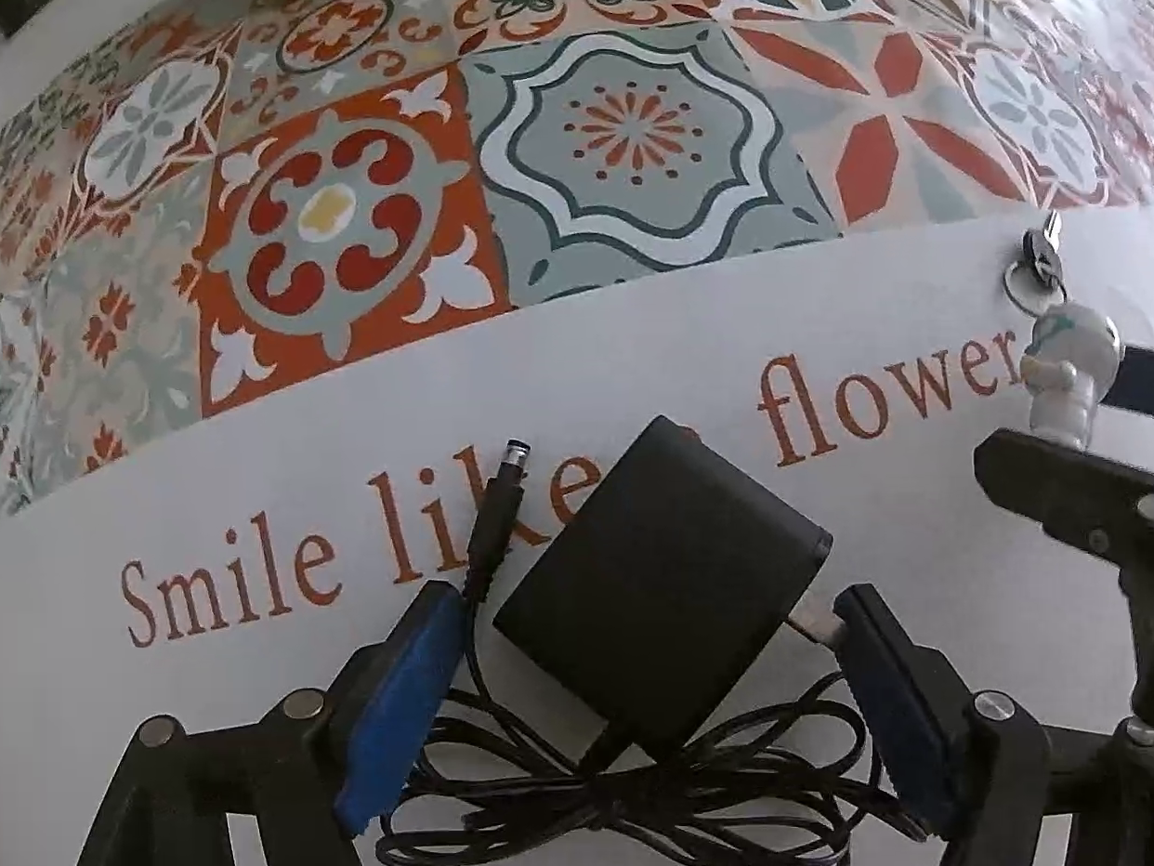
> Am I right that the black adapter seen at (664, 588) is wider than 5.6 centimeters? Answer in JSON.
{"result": false}
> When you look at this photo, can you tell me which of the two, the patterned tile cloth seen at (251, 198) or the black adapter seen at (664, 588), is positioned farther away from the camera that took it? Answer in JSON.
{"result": "patterned tile cloth"}
